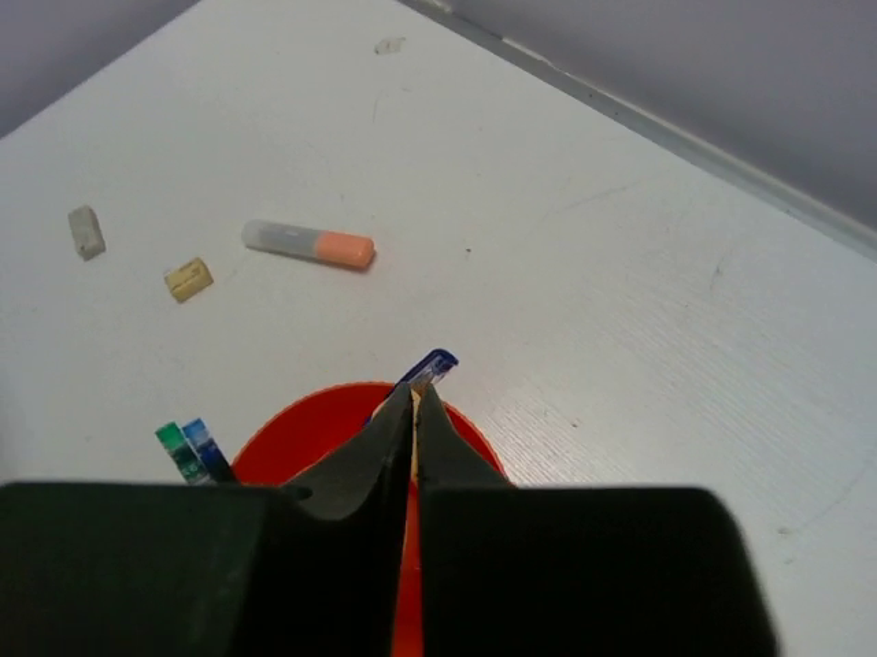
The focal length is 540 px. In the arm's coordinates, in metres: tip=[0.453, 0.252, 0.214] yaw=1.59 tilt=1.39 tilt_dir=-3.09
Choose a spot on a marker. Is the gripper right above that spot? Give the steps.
Marker: at (196, 431)
Spot straight below the gripper: (486, 521)
Gap right in the picture ≈ -0.124 m
Gap up in the picture ≈ 0.023 m
Picture right, in the arm's axes = (cos(yaw), sin(yaw)) = (cos(1.59), sin(1.59)) = (-0.019, 1.000)
Picture up, in the arm's axes = (-sin(yaw), cos(yaw)) = (-1.000, -0.019)
Move = gap right · picture right + gap up · picture up = -0.124 · (-0.019, 1.000) + 0.023 · (-1.000, -0.019) = (-0.021, -0.124) m
Target = tip + move = (0.453, 0.252) + (-0.021, -0.124) = (0.432, 0.128) m
Distance to move = √((-0.021)² + (-0.124)²) = 0.126 m
Lined up (within 0.02 m)? 0.126 ≥ 0.02, so no
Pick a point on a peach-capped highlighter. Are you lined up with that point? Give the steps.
Peach-capped highlighter: at (343, 249)
Spot straight below the gripper: (486, 521)
Gap right in the picture ≈ -0.099 m
Gap up in the picture ≈ 0.197 m
Picture right, in the arm's axes = (cos(yaw), sin(yaw)) = (cos(1.59), sin(1.59)) = (-0.019, 1.000)
Picture up, in the arm's axes = (-sin(yaw), cos(yaw)) = (-1.000, -0.019)
Move = gap right · picture right + gap up · picture up = -0.099 · (-0.019, 1.000) + 0.197 · (-1.000, -0.019) = (-0.195, -0.103) m
Target = tip + move = (0.453, 0.252) + (-0.195, -0.103) = (0.258, 0.149) m
Distance to move = √((-0.195)² + (-0.103)²) = 0.221 m
Lined up (within 0.02 m)? 0.221 ≥ 0.02, so no
